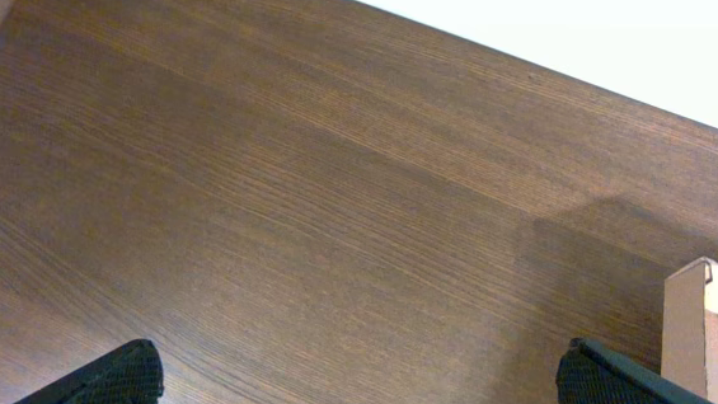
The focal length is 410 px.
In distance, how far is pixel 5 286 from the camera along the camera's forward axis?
0.425m

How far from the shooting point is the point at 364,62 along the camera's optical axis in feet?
1.452

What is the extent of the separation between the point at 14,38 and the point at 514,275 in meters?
0.605

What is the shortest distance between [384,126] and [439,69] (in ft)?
0.278

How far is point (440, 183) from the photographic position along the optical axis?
1.351 ft

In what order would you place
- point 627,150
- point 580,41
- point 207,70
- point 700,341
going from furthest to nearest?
point 207,70, point 627,150, point 580,41, point 700,341

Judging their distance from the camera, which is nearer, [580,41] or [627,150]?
[580,41]

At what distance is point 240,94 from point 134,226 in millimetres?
176

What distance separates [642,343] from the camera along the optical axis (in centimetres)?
36.9

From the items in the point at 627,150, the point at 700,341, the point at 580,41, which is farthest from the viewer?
the point at 627,150

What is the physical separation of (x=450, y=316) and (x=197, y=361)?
24.7 cm

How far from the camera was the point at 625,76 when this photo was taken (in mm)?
393

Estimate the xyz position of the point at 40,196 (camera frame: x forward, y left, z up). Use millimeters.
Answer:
(441, 338, 6)

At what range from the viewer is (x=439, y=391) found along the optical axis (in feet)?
1.230

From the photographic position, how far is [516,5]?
36.7cm

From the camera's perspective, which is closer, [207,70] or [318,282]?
[318,282]

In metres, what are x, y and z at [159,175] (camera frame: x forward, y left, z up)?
(0.435, 0.208, 0.027)

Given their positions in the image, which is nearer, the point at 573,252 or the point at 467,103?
the point at 573,252

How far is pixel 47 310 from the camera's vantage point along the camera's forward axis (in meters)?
0.417

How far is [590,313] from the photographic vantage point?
37.8cm

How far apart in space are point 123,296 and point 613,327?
47.5cm

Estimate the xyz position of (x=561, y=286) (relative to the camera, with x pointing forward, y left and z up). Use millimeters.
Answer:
(384, -192, -80)

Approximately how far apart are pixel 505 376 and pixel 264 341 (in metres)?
0.228
